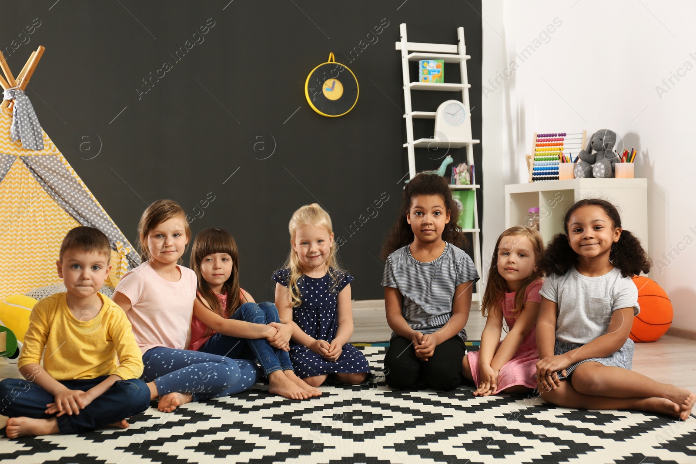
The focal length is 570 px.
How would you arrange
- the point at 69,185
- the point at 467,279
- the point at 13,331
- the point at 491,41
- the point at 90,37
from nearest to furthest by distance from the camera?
the point at 467,279 → the point at 13,331 → the point at 69,185 → the point at 90,37 → the point at 491,41

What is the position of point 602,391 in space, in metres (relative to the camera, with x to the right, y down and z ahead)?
(0.59, 0.37, 1.33)

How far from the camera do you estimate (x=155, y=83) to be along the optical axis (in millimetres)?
3102

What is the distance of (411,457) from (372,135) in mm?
2556

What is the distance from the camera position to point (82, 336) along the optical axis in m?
1.25

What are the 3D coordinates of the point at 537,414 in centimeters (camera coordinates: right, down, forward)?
(44, 42, 131)

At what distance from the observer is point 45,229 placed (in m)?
2.51

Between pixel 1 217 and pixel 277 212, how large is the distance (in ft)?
4.47

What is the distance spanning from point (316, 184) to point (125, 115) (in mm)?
1100

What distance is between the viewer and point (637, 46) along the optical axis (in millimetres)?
2568

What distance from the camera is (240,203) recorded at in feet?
10.6

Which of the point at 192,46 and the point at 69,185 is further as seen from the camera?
the point at 192,46

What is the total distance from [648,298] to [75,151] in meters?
2.80

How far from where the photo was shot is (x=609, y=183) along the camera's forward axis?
2447mm

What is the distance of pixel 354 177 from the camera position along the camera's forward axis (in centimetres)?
338

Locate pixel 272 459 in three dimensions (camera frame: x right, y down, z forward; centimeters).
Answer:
(-13, 41, 103)

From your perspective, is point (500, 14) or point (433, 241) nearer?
point (433, 241)

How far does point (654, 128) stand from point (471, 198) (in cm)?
111

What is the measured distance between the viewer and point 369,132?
340 centimetres

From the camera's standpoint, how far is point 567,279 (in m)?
1.47

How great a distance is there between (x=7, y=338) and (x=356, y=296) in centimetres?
191

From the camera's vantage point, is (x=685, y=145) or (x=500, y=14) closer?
(x=685, y=145)

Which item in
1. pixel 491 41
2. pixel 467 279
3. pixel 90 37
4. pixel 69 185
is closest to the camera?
pixel 467 279
